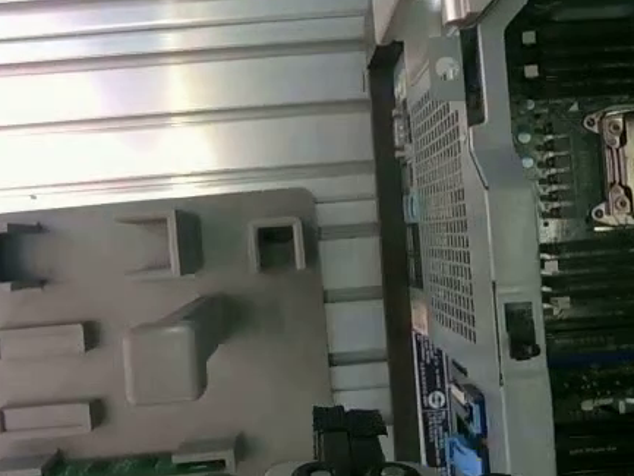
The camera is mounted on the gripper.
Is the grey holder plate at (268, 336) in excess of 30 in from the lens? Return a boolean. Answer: false
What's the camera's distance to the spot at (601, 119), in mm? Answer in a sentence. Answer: The spot at (601, 119) has a depth from the camera of 352 mm.
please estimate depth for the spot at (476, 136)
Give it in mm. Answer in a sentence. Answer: The spot at (476, 136) lies at roughly 214 mm from the camera.
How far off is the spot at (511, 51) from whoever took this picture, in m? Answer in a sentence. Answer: Relative to the camera, the spot at (511, 51) sits at a depth of 0.345 m.
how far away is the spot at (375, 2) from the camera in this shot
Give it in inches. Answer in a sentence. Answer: In this image, the depth of the spot at (375, 2) is roughly 11.8 in.
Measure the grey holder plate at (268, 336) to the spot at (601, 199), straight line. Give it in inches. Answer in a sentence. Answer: The direct distance between the grey holder plate at (268, 336) and the spot at (601, 199) works out to 8.6 in.
